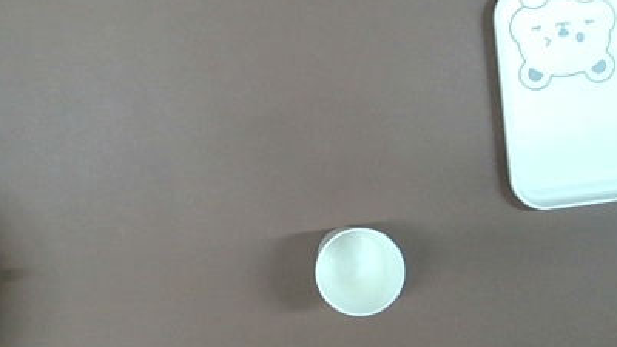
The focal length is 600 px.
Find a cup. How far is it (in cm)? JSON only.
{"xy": [358, 261], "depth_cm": 55.1}
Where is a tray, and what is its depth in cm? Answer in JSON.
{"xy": [611, 57], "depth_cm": 57.9}
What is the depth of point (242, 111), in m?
0.597
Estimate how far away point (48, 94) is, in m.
0.604
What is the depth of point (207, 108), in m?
0.598
